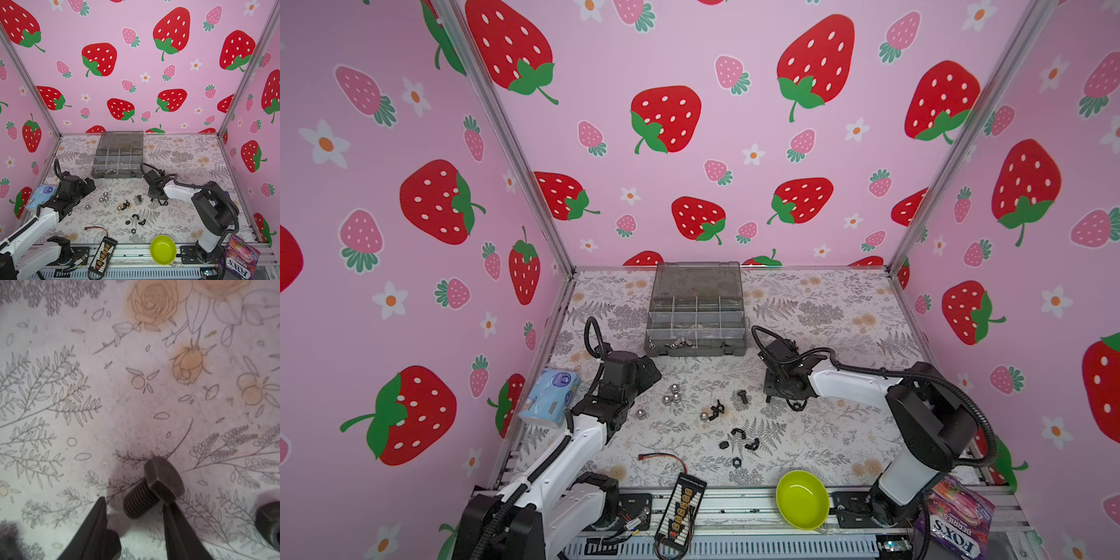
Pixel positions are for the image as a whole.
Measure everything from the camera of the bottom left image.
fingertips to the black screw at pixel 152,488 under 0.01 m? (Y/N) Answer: N
